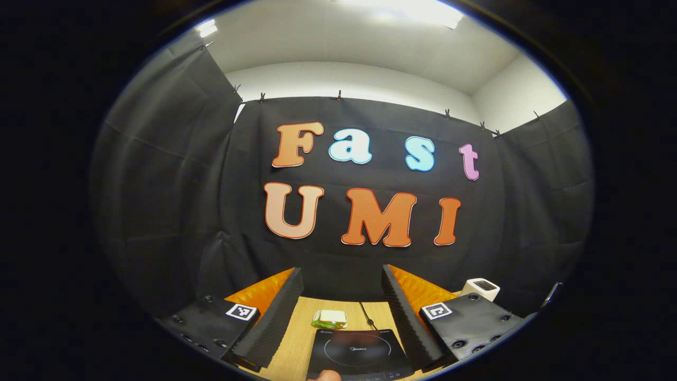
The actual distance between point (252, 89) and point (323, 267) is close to 205 centimetres.
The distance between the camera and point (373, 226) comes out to 79 centimetres.
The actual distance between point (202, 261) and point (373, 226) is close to 86 centimetres.
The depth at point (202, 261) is 54 centimetres.
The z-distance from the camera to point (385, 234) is 78 centimetres.
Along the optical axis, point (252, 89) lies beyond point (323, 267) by 62 centimetres.
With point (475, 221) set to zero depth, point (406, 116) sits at 18 centimetres.
